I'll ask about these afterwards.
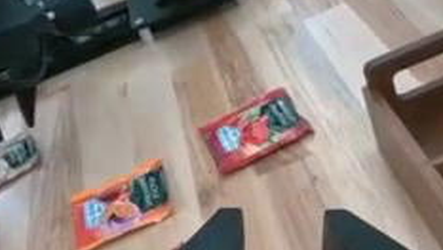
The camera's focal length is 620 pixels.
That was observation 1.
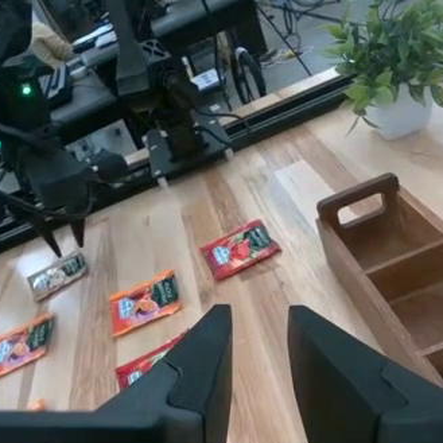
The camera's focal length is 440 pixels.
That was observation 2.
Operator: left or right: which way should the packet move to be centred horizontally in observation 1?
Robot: Right
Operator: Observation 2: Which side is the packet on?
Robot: Left
